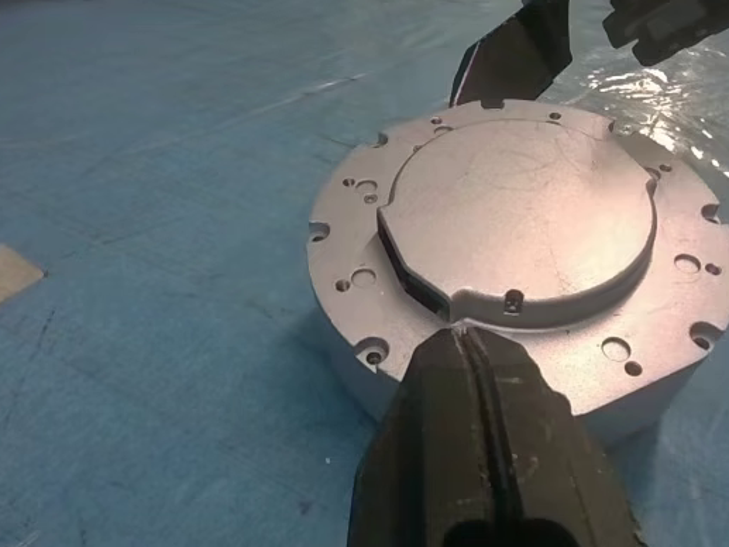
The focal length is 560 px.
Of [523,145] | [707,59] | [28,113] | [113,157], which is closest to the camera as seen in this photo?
[523,145]

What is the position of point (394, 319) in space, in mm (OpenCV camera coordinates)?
(6, 9, 110)

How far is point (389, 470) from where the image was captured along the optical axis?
0.063 metres

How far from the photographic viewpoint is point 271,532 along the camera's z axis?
10.6 cm

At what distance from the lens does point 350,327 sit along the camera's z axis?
10.9 cm

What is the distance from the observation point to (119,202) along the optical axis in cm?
20.3

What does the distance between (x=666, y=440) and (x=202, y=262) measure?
0.138m

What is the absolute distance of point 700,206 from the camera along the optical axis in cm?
12.5

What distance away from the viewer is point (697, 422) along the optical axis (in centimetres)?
13.0

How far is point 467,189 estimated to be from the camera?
12.4 centimetres

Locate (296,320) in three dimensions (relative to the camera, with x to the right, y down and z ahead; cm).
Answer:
(-1.8, 1.3, 15.5)

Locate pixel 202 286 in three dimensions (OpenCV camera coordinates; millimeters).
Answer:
(-47, 4, 165)

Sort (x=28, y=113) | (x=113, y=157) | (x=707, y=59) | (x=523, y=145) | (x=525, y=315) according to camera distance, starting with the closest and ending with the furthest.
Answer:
(x=525, y=315), (x=523, y=145), (x=113, y=157), (x=28, y=113), (x=707, y=59)

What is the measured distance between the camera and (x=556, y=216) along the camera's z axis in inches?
4.60

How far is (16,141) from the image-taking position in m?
0.238

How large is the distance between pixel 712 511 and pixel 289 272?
126 millimetres

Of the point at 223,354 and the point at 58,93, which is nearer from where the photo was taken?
the point at 223,354

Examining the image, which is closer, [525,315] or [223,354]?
[525,315]

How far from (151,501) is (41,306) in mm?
74

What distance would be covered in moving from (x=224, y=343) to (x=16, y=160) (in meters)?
0.140

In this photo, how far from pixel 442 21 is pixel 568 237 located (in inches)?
15.92

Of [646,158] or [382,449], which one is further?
[646,158]

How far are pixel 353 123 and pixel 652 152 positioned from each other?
0.534 ft
